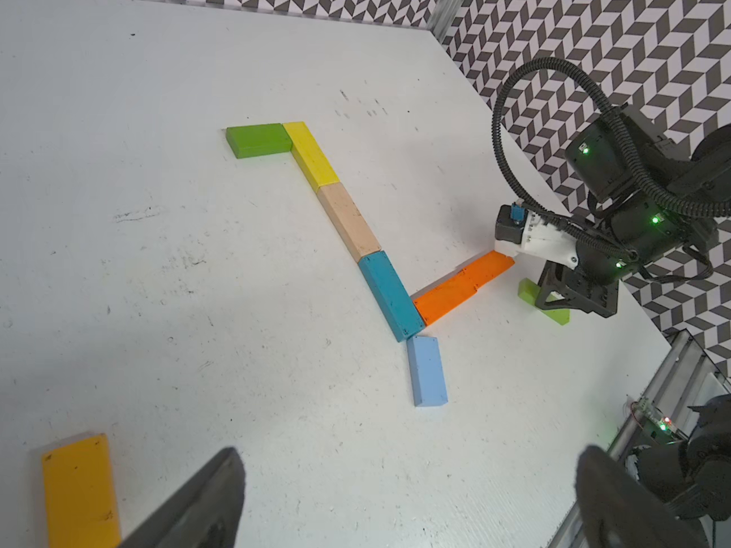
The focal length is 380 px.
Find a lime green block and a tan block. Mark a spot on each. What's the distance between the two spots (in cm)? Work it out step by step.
Lime green block: at (528, 290), depth ≈ 48.1 cm
Tan block: at (340, 207), depth ≈ 42.0 cm
Difference across the image ≈ 24.6 cm
Depth difference = 48.1 - 42.0 = 6.1 cm
Total distance = sqrt(difference across the image^2 + depth difference^2) = sqrt(24.6^2 + 6.1^2) = 25.3 cm
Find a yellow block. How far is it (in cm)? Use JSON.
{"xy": [80, 495], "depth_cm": 21.9}
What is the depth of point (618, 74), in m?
0.616
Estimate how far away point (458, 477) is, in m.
0.335
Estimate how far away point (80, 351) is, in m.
0.260
